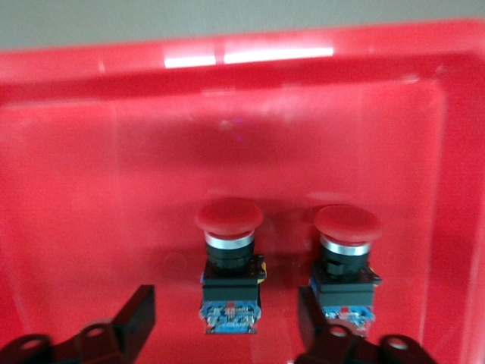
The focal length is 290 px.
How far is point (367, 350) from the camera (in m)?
0.105
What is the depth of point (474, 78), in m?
0.154
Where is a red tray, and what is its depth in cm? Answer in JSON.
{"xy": [122, 136], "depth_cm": 17.6}
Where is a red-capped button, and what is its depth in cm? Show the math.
Pixel: (224, 216)
Edges: (195, 217), (262, 217)
Span in pixels = 262 - 195 = 67 px
Physical span ≈ 4.1 cm
Distance = focal length * physical span / span in pixels = 290 * 4.1 / 67 = 17.7 cm
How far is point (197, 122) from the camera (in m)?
0.175
